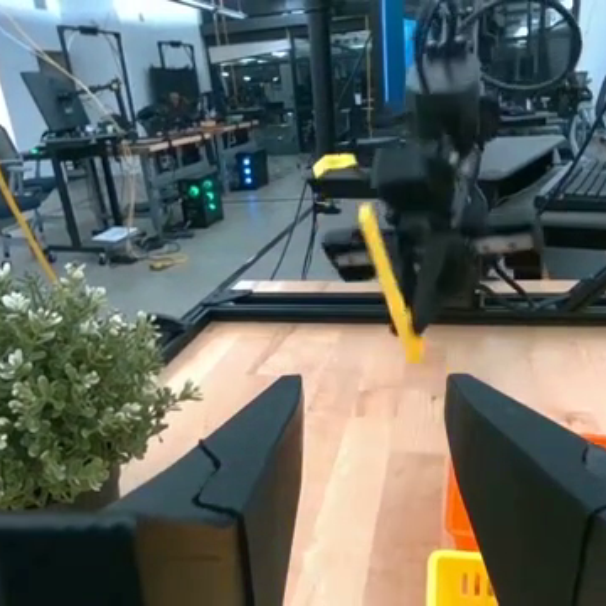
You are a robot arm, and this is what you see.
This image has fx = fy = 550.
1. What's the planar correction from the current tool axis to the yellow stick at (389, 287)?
0.032 m right and 0.065 m down
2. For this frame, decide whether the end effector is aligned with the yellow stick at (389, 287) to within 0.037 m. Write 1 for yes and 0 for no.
0
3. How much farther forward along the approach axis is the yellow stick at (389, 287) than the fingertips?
0.279 m
